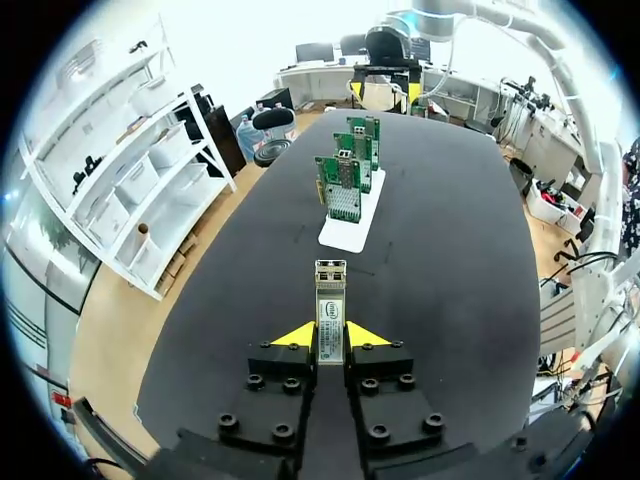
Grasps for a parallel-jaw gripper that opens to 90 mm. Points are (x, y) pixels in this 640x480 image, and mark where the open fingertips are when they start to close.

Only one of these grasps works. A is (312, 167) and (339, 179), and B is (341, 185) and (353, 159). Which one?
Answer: B

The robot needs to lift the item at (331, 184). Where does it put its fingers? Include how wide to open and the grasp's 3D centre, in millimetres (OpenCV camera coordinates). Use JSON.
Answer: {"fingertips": [[310, 172], [365, 175]], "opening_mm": 77, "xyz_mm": [10, -99, 280]}

